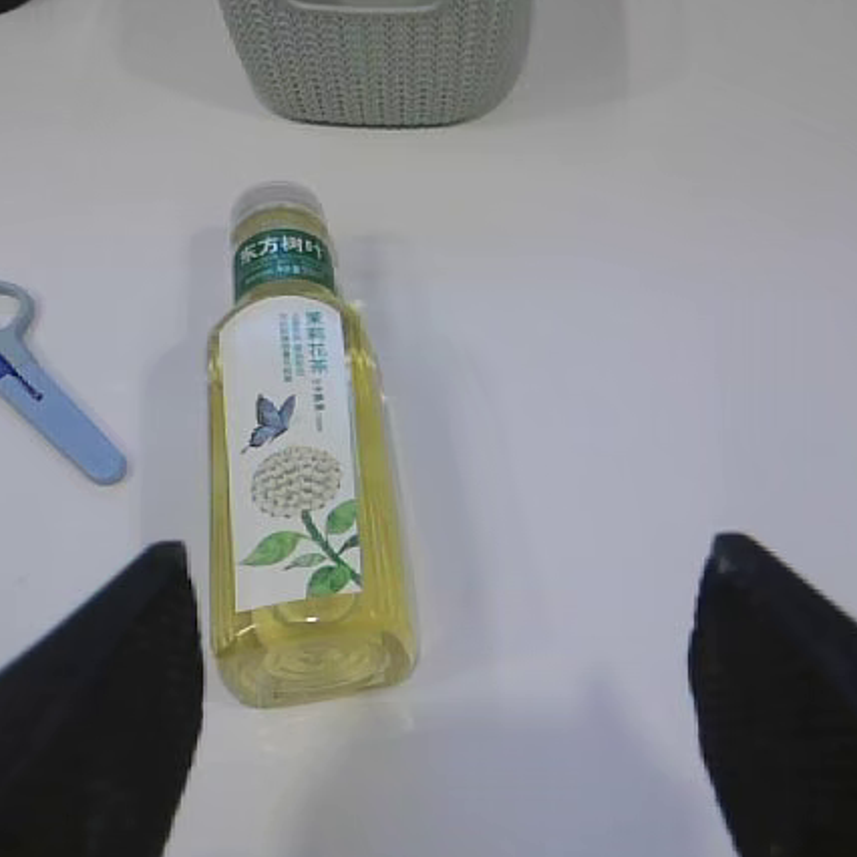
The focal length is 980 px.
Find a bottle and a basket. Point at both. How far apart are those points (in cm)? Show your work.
Bottle: at (302, 457), depth ≈ 31.5 cm
Basket: at (369, 7), depth ≈ 43.6 cm
Difference across the image ≈ 18.7 cm
Depth difference = 43.6 − 31.5 = 12.1 cm
Straight-line distance = √(difference across the image² + depth difference²) = √(18.7² + 12.1²) = 22.3 cm
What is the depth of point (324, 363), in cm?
34.0
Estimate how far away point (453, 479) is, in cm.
38.3
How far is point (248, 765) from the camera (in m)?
0.319
